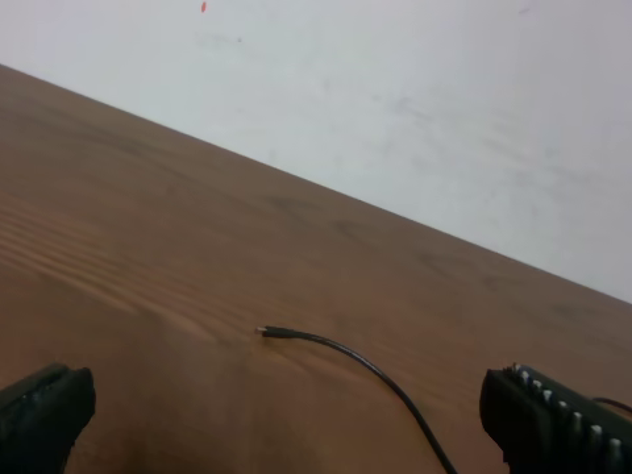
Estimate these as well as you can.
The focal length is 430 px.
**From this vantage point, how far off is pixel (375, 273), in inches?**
Around 18.7 inches.

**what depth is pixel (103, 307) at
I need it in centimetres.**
Around 29.7 centimetres.

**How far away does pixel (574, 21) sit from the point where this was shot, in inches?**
Around 20.1 inches.

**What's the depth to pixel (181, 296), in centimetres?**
Around 33.5 centimetres.

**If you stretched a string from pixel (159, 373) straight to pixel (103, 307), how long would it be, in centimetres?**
Around 6.8 centimetres.

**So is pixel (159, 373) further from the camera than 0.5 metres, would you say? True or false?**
False.

